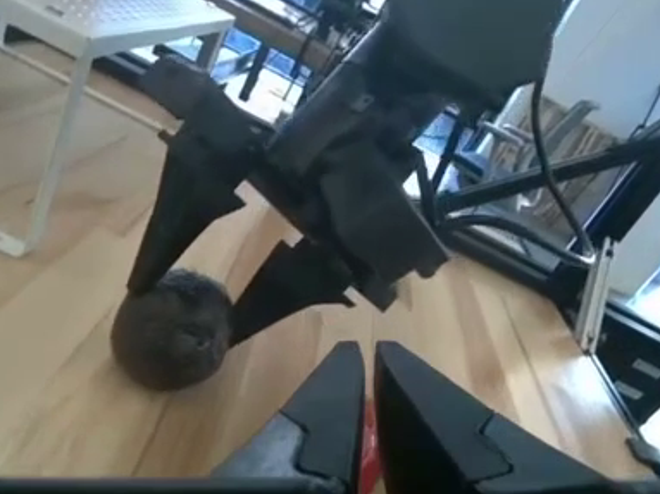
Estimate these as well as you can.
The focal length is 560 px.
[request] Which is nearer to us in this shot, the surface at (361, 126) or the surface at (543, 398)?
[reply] The surface at (361, 126).
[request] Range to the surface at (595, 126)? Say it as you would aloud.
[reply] Three thousand seven hundred twenty-seven millimetres.
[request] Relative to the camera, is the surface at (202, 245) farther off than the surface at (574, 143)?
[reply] No.
